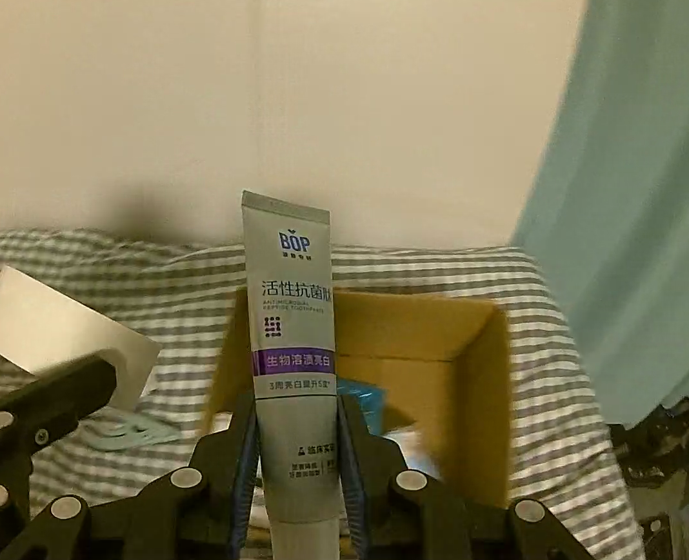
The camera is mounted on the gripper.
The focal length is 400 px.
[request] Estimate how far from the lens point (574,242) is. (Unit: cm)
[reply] 54.7 centimetres.
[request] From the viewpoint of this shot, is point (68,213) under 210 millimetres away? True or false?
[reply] False.
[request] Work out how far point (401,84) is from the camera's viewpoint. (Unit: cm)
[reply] 34.7 centimetres.
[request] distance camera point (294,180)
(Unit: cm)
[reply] 42.1 centimetres.
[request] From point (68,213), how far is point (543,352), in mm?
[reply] 593 millimetres.
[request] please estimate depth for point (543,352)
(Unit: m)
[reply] 0.383 metres.
